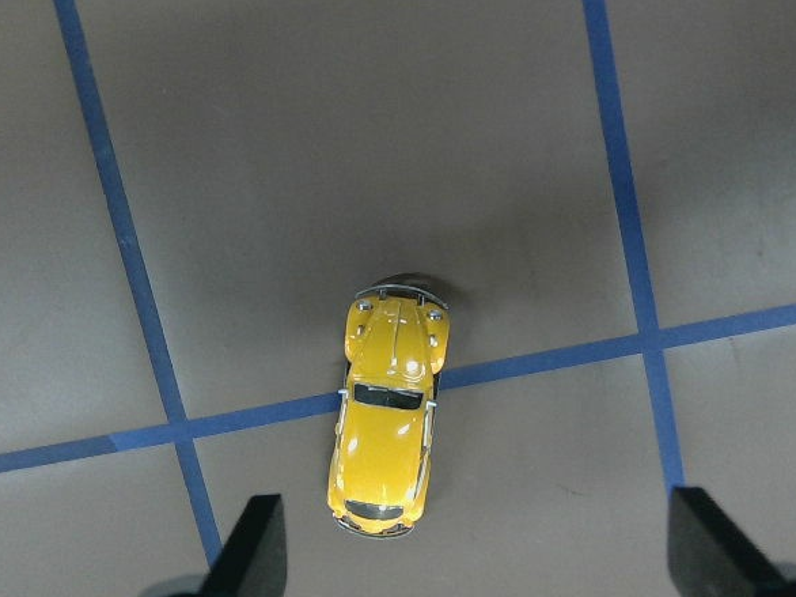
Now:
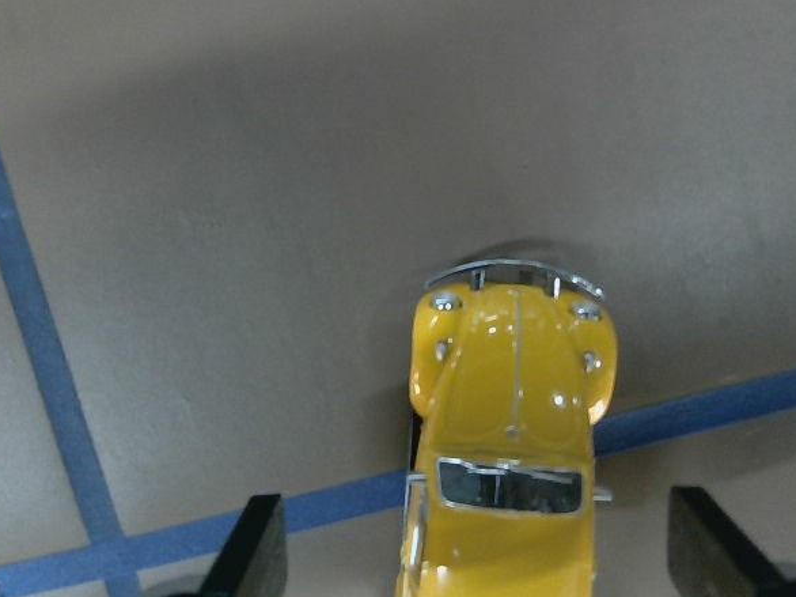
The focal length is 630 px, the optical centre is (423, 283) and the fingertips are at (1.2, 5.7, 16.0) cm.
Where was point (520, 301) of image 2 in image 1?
[401, 307]
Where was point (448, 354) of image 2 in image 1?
[363, 332]
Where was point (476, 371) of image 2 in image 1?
[376, 341]
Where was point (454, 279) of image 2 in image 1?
[371, 293]
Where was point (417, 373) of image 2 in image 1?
[348, 340]
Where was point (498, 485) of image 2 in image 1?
[382, 396]
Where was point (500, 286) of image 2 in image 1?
[394, 298]
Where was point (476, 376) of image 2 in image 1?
[376, 343]
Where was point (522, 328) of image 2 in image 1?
[400, 321]
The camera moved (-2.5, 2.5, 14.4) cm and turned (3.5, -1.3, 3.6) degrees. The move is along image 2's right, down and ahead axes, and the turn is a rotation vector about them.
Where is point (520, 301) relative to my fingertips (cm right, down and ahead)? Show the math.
Same point in image 1: (401, 307)
Lens distortion: small
Corrected for the turn = (401, 307) rotated by (-3.5, 1.3, -3.6) degrees = (418, 347)
Parallax in x = 418 - 520 = -102 px
Pixels from centre = 418 - 423 = -5 px
Depth = (focal length * move right - pixels from centre * move ahead) / parallax = (630 * (-2.5) - (-5) * 14.4) / (-102) = (-1575 - (-72)) / (-102) = -1503 / (-102) = 14.7 cm
Right of the camera = (x - centre x) * depth / focal length = (520 - 423) * 14.7 / 630 = 2.3 cm
Down from the camera = (y - centre y) * depth / focal length = (301 - 283) * 14.7 / 630 = 0.4 cm
From the fingertips = (right, down, depth) - fingertips = (2.3, 0.4, 14.7) - (1.2, 5.7, 16.0) = (1.1, -5.3, -1.3) cm
Between the fingers? no
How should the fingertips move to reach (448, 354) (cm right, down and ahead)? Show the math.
Same point in image 1: (363, 332)
Lens distortion: small
Corrected for the turn = (363, 332) rotated by (-3.5, 1.3, -3.6) degrees = (381, 374)
Parallax in x = 381 - 448 = -67 px
Pixels from centre = 381 - 423 = -42 px
Depth = (focal length * move right - pixels from centre * move ahead) / parallax = (630 * (-2.5) - (-42) * 14.4) / (-67) = (-1575 - (-604.8)) / (-67) = -970.2 / (-67) = 14.5 cm
Right of the camera = (x - centre x) * depth / focal length = (448 - 423) * 14.5 / 630 = 0.6 cm
Down from the camera = (y - centre y) * depth / focal length = (354 - 283) * 14.5 / 630 = 1.6 cm
From the fingertips = (right, down, depth) - fingertips = (0.6, 1.6, 14.5) - (1.2, 5.7, 16.0) = (-0.6, -4.1, -1.5) cm
Between the fingers? no
